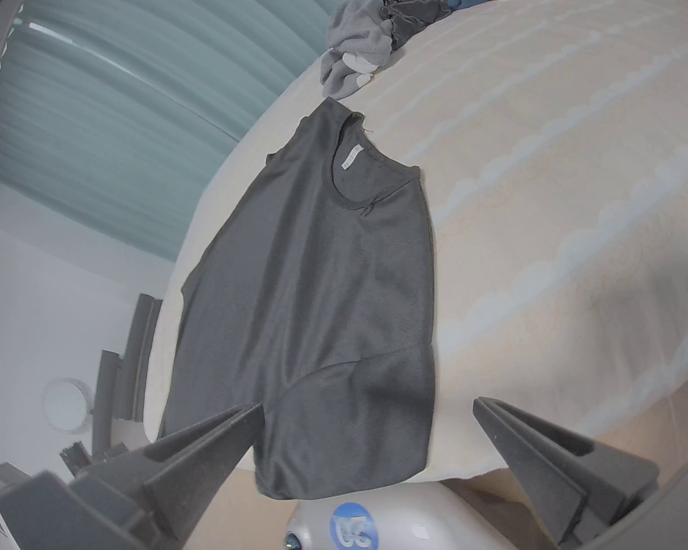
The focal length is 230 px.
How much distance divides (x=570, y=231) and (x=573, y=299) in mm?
36

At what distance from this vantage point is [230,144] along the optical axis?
1.531 metres

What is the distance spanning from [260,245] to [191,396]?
0.948 feet

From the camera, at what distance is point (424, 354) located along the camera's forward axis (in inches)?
4.63

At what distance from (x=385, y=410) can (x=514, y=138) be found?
201 millimetres

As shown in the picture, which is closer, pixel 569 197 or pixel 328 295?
pixel 569 197

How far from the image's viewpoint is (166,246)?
2.282 meters

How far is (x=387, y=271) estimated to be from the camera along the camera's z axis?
159 millimetres

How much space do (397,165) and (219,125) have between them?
1.811 metres

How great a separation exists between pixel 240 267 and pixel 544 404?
0.377 meters

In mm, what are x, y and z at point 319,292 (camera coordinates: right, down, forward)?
(-21, 15, 199)

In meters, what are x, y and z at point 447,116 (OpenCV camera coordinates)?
(0.092, -0.148, 0.179)

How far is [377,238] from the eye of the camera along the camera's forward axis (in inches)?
6.99

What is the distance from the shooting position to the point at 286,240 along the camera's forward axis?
0.274m

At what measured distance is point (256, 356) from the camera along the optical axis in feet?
0.774

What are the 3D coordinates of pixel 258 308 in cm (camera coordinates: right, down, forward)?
(-10.0, 3.8, 26.3)

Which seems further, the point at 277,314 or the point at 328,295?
the point at 277,314

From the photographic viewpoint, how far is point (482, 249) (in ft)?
0.394

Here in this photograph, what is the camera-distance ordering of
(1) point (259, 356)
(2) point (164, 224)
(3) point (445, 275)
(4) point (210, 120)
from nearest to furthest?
1. (3) point (445, 275)
2. (1) point (259, 356)
3. (4) point (210, 120)
4. (2) point (164, 224)

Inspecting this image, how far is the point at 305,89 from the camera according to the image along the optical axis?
66.0 cm

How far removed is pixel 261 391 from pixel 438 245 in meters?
0.208

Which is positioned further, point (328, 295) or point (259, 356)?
point (259, 356)

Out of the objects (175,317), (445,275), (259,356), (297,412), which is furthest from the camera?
(175,317)
